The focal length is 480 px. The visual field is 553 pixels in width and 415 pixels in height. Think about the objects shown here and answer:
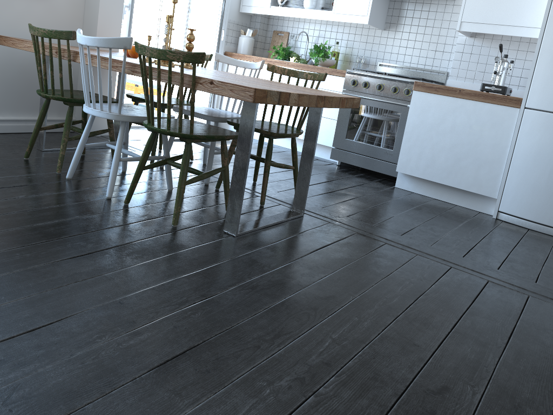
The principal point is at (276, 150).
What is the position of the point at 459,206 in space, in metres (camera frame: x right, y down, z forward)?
(1.41, 0.43, 3.66)

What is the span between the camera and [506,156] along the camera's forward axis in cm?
339

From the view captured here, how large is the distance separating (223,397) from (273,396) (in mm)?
129

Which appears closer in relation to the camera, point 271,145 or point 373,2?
point 271,145

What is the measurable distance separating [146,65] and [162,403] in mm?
1675

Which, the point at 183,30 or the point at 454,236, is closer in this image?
the point at 454,236

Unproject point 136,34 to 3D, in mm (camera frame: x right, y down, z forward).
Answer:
(-4142, -3437, 14110)

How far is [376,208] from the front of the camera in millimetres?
3175

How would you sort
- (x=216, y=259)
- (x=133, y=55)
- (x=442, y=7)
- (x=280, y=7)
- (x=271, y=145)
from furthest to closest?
1. (x=280, y=7)
2. (x=442, y=7)
3. (x=133, y=55)
4. (x=271, y=145)
5. (x=216, y=259)

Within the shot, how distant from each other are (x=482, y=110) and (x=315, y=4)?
212 centimetres

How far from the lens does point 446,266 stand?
2338 millimetres

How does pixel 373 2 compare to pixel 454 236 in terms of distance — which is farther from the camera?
pixel 373 2

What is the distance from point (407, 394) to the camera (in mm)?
1315

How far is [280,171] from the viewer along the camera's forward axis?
12.6 ft

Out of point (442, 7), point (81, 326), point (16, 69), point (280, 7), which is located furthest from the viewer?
point (280, 7)

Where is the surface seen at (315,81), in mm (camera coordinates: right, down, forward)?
(382, -672, 4639)

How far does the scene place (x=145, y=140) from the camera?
4.16m

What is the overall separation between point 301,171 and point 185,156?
2.45 ft

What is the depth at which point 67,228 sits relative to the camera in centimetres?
204

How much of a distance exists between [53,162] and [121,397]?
86.7 inches

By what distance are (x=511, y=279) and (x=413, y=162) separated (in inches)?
62.4

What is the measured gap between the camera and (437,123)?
12.0 ft

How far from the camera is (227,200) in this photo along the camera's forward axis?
2.57 meters
